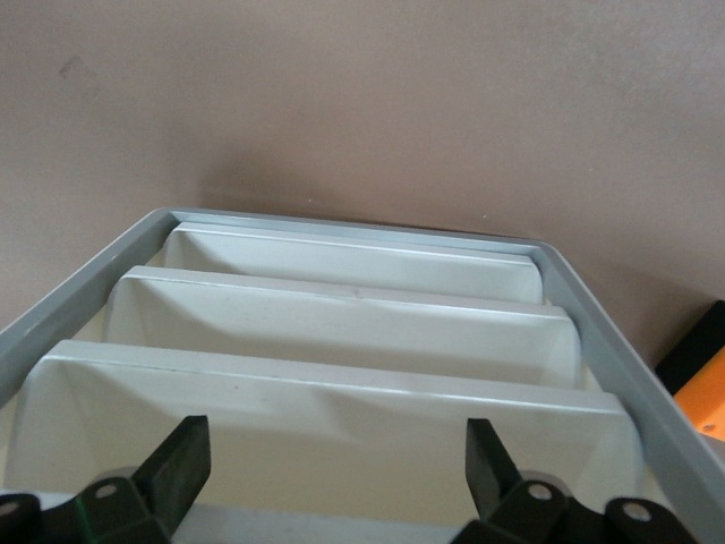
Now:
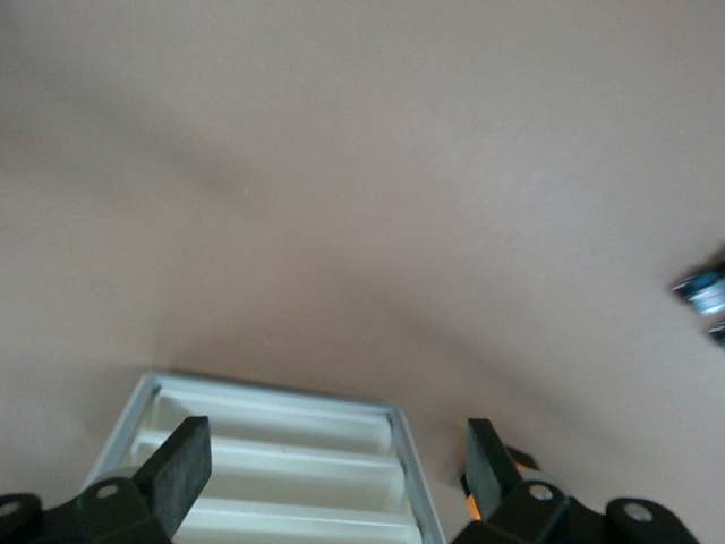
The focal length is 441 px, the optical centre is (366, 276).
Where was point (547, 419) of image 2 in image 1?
out of view
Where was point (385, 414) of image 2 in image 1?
[527, 254]
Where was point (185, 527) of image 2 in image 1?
[177, 400]
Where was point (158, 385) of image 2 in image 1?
[172, 220]
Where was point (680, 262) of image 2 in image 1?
out of view
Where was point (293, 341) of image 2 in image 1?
[364, 136]
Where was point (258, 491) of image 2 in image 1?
[325, 364]
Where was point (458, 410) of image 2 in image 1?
[655, 246]
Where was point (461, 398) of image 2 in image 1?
[662, 221]
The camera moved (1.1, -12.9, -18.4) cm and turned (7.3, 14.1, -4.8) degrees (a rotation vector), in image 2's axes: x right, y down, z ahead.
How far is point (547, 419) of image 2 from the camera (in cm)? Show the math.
In image 1: out of view, so can't triangulate
Depth ≈ 55.4 cm
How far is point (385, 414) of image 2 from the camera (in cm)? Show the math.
In image 1: (527, 254)
Lens distortion: small
With the camera's turn undone = (527, 254) rotated by (-7.3, -14.1, 4.8) degrees = (411, 319)
Shift in y = 319 − 414 = -95 px
Pixels from centre = 319 − 276 = 43 px
Depth = (focal length × move down − pixels from centre × move ahead) ÷ shift = (441 × (-12.9) − 43 × (-18.4)) ÷ (-95) = (-5688.9 − (-791.2)) ÷ (-95) = -4897.7 ÷ (-95) = 51.6 cm
